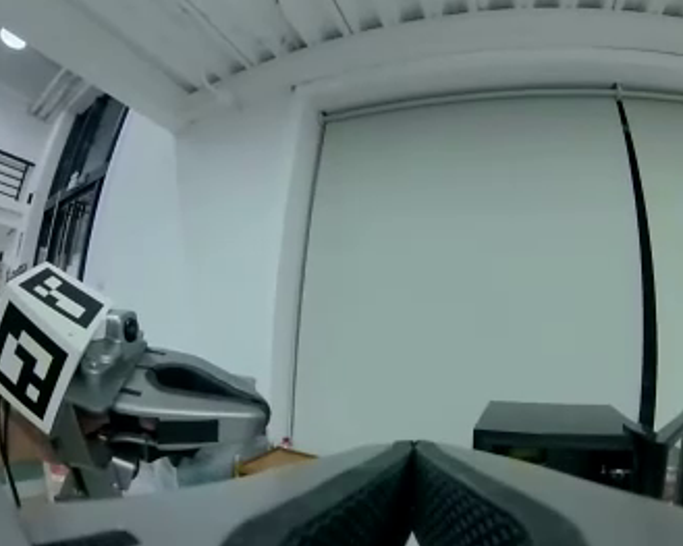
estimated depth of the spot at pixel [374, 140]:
1.8 meters
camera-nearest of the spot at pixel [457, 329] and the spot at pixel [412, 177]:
the spot at pixel [457, 329]
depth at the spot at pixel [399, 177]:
1.7 meters
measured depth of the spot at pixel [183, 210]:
2.2 meters
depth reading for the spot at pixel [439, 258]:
1.5 meters
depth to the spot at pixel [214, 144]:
2.2 meters
